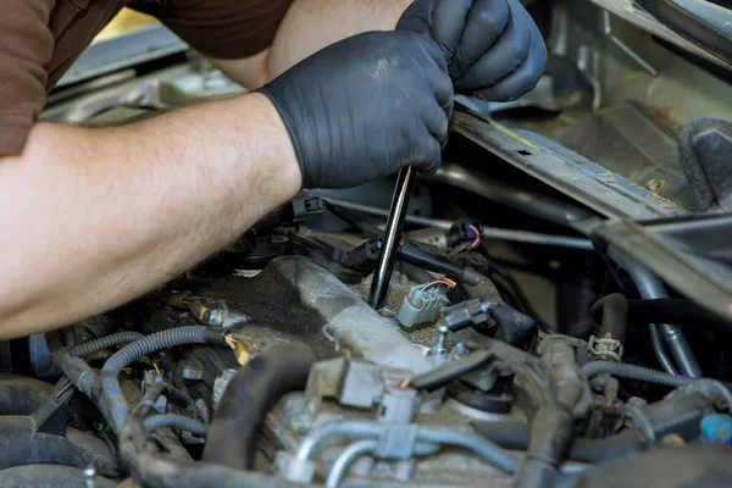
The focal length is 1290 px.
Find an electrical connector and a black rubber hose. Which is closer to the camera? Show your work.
Electrical connector: pixel (420, 305), depth ≈ 89.7 cm
Black rubber hose: pixel (578, 443), depth ≈ 75.5 cm
Compare the depths: 75.5 < 89.7
Closer to the camera: black rubber hose
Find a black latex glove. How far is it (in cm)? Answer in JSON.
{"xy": [366, 107], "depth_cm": 89.7}
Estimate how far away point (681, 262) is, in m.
0.73
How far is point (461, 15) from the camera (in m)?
0.97
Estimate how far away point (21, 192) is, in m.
0.81
